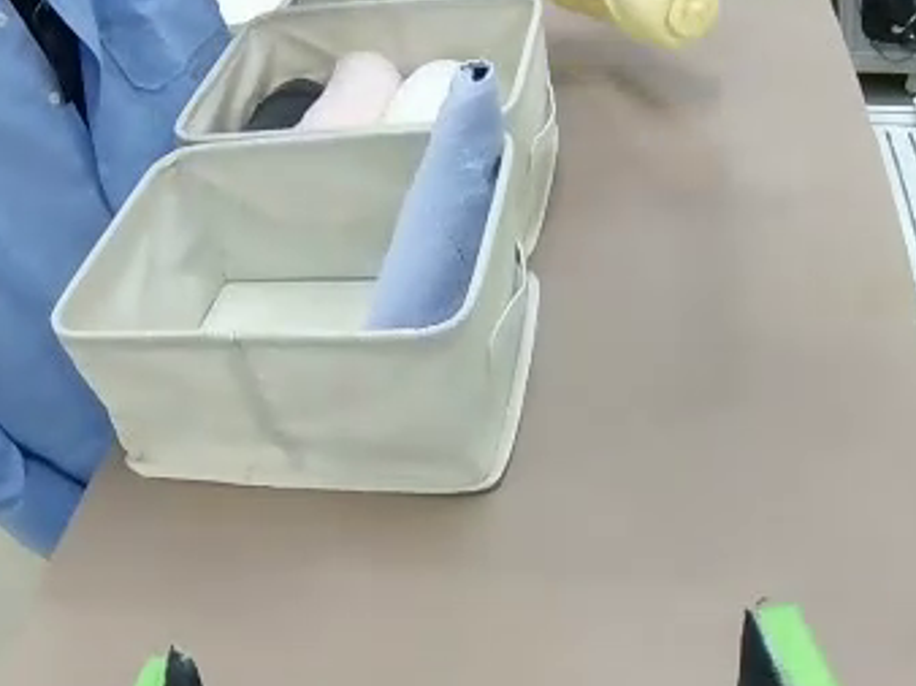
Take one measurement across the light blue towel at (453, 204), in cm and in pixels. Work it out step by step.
True span ~ 5.4 cm
Endpoints: (410, 190), (487, 216)
Apparent span = sqrt((487 - 410)**2 + (216 - 190)**2) = 81 px
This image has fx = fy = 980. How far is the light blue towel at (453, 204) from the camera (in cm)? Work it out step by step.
Distance from the camera = focal length * true span / apparent span = 980 * 5.4 / 81 = 65.3 cm
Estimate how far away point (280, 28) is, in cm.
89.7
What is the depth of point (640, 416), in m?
0.641
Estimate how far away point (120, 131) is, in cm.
76.3
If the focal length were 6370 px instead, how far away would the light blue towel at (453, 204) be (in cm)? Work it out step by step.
Distance from the camera = focal length * true span / apparent span = 6370 * 5.4 / 81 = 424.7 cm
